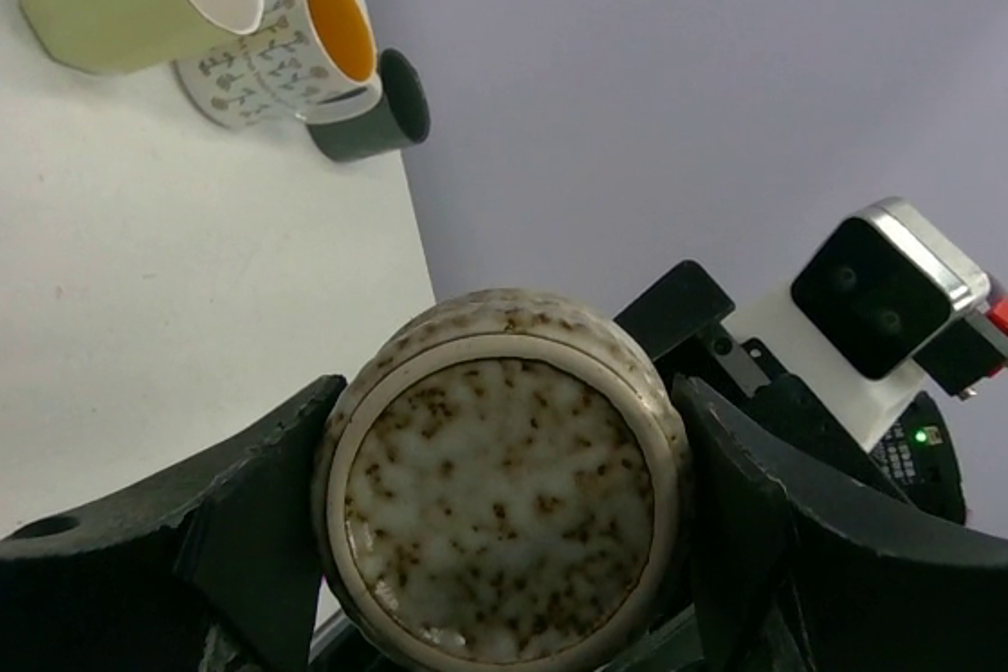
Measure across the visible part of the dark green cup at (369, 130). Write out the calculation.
Physical size: about 11.3 cm
Edges: (339, 161), (419, 79)
Size in pixels = sqrt((419 - 339)^2 + (161 - 79)^2) = 115 px
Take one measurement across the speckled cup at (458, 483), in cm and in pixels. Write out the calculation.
Physical size: about 6.1 cm
Edges: (318, 461), (682, 519)
Size in pixels = sqrt((682 - 318)^2 + (519 - 461)^2) = 369 px
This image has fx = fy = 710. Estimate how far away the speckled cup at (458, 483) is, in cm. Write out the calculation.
Depth = focal length * physical size / size in pixels = 710 * 6.1 / 369 = 11.7 cm
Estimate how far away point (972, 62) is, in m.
0.689
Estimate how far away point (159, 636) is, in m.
0.087
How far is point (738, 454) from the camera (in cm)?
9.5
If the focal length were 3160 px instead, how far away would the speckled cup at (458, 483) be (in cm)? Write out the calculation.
Depth = focal length * physical size / size in pixels = 3160 * 6.1 / 369 = 52.2 cm
